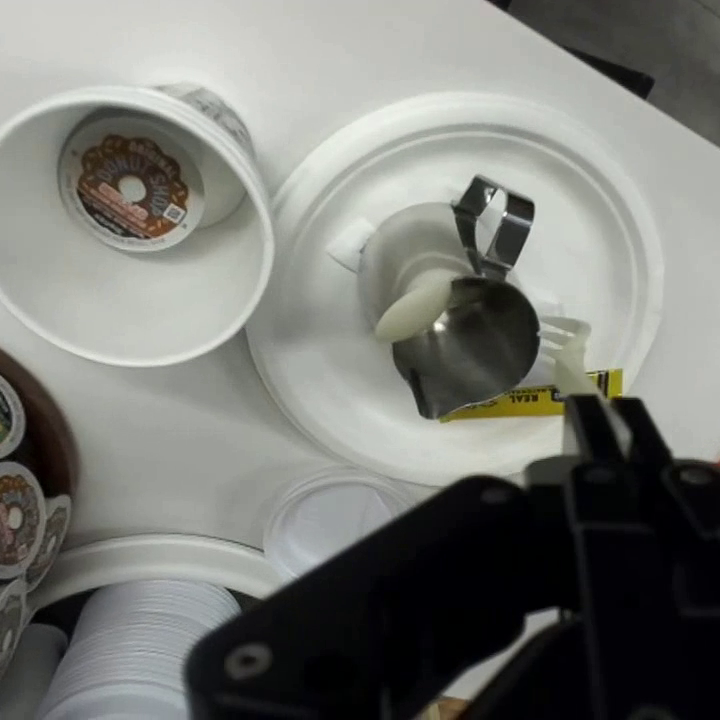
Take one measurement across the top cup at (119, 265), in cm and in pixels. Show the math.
Actual span ≈ 9.1 cm
Edge pixels: (119, 87), (119, 365)
Apparent span = 365 - 87 = 278 px
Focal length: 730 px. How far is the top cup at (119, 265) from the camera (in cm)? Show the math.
Distance from the camera = focal length × actual span / apparent span = 730 × 9.1 / 278 = 23.9 cm
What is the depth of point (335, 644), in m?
0.088
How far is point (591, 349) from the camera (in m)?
0.427
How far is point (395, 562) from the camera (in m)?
0.103
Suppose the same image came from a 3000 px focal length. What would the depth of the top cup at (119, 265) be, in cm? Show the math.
Distance from the camera = focal length × actual span / apparent span = 3000 × 9.1 / 278 = 98.2 cm
